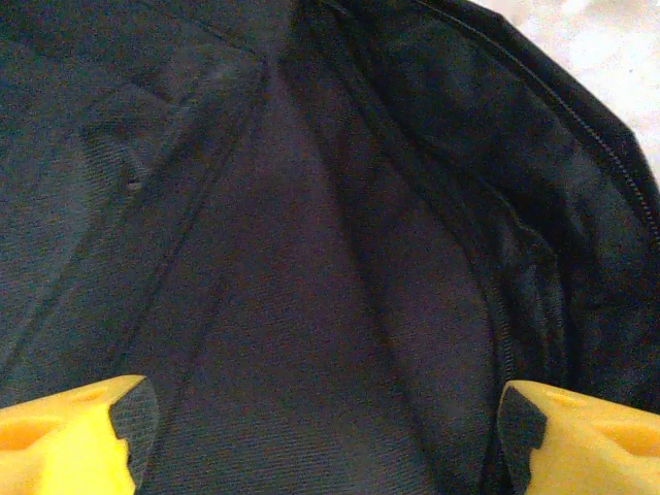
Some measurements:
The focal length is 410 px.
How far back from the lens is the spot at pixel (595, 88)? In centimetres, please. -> ~23.0 cm
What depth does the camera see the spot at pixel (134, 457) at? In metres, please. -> ~0.087 m
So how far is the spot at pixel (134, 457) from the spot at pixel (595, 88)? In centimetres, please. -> ~28.0 cm
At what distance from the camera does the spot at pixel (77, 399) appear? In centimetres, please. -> ~7.8 cm
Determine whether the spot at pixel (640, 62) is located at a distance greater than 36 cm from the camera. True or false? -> false
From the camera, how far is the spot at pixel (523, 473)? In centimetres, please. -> ~8.4 cm
